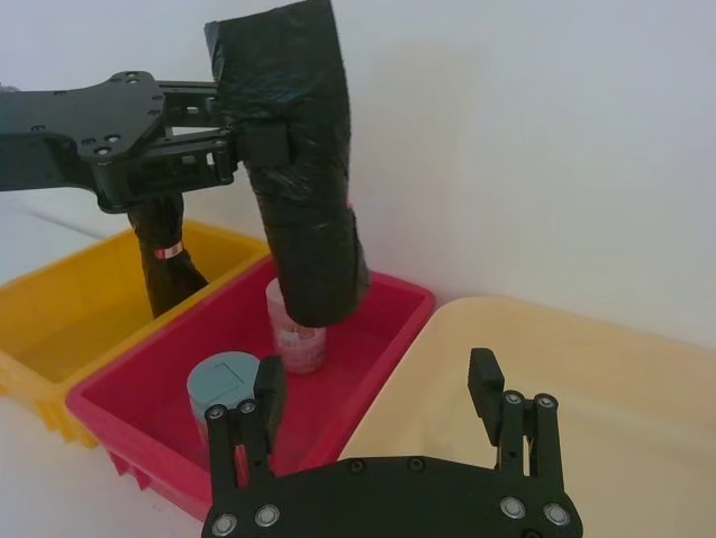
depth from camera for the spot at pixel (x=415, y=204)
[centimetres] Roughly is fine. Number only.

39

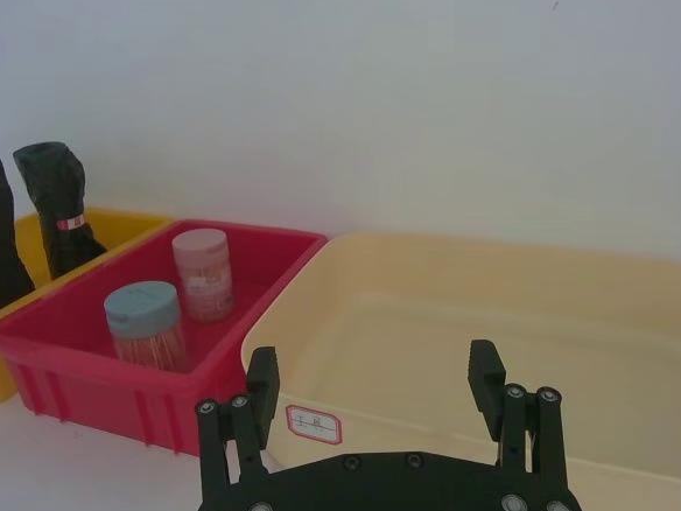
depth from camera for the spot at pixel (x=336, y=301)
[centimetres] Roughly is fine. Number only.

45

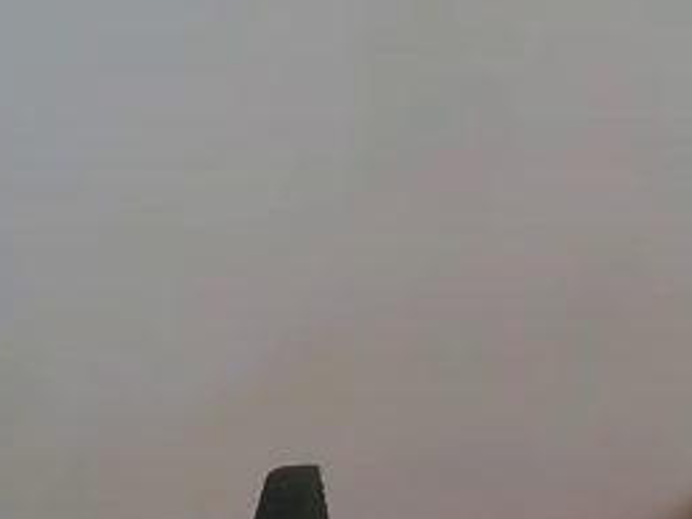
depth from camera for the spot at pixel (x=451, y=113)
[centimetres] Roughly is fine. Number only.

32

